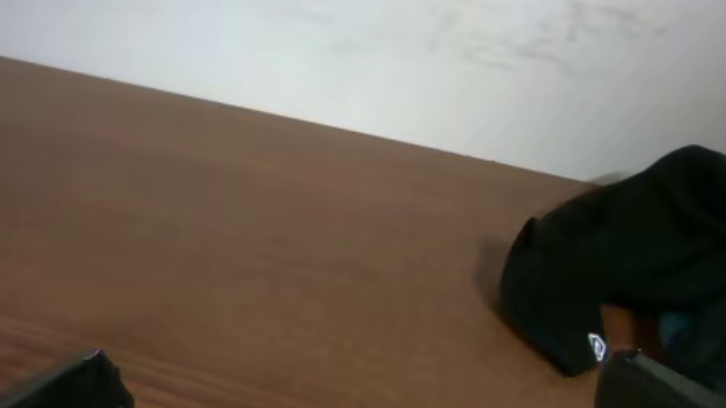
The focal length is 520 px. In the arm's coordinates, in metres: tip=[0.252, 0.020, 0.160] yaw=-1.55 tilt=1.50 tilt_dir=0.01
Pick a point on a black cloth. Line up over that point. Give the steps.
Black cloth: pixel (721, 241)
Where the gripper would land: below the image
Error right in the image ≈ 0.296 m
Error up in the image ≈ 0.256 m
Image right, in the arm's axes = (cos(yaw), sin(yaw)) = (cos(-1.55), sin(-1.55)) = (0.021, -1.000)
Image up, in the arm's axes = (-sin(yaw), cos(yaw)) = (1.000, 0.021)
Move = error right · image right + error up · image up = 0.296 · (0.021, -1.000) + 0.256 · (1.000, 0.021) = (0.262, -0.291) m
Target = tip + move = (0.252, 0.020) + (0.262, -0.291) = (0.514, -0.271) m
Length of the move = √(0.262² + (-0.291)²) = 0.392 m
Already lined up (within 0.02 m)? 0.392 ≥ 0.02, so no
